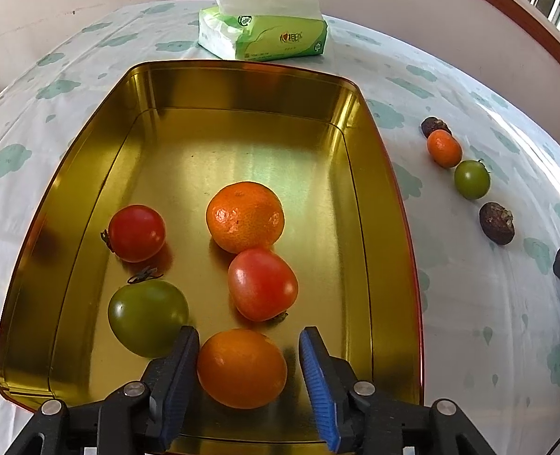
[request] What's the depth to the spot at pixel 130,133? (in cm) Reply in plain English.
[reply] The camera sees the spot at pixel 130,133 at a depth of 19.8 cm.
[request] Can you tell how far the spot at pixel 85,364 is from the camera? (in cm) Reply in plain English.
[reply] The camera sees the spot at pixel 85,364 at a depth of 11.0 cm.
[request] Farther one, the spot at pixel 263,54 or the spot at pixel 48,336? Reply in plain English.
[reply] Seen from the camera, of the spot at pixel 263,54 and the spot at pixel 48,336 the further one is the spot at pixel 263,54.
